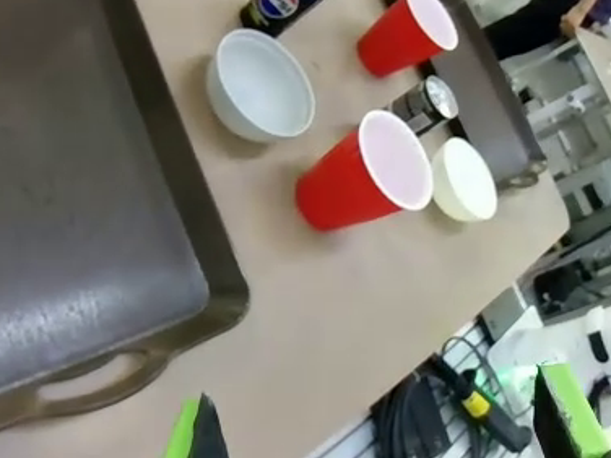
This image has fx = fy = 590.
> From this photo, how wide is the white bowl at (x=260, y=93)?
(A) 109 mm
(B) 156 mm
A
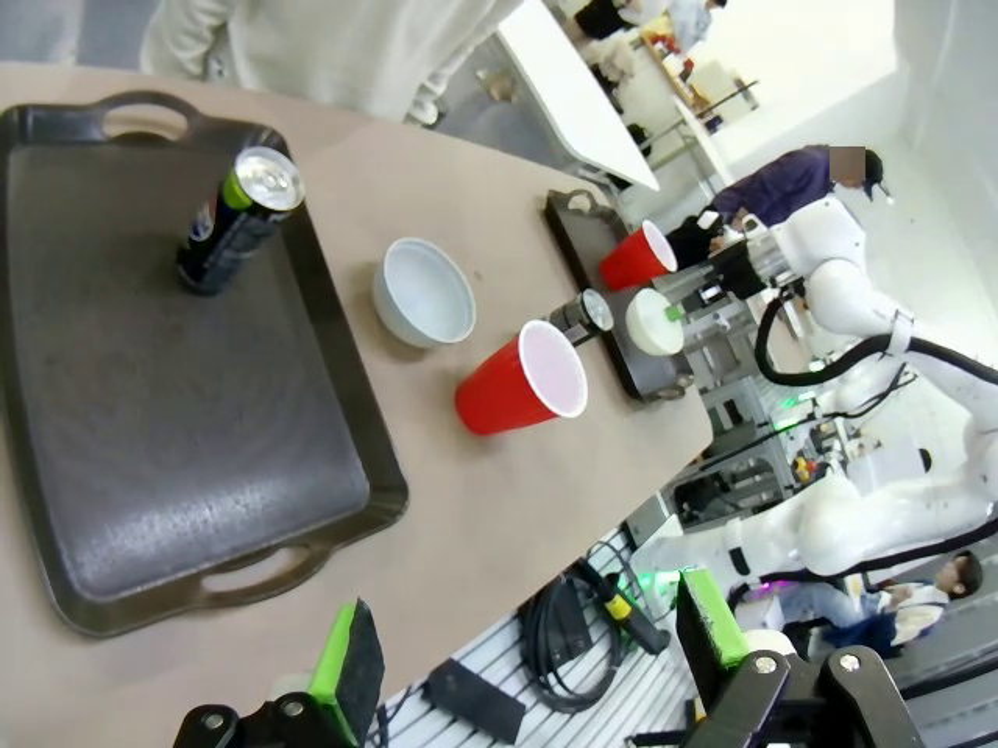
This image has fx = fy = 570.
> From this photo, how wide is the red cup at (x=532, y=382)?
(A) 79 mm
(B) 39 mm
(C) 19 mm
A
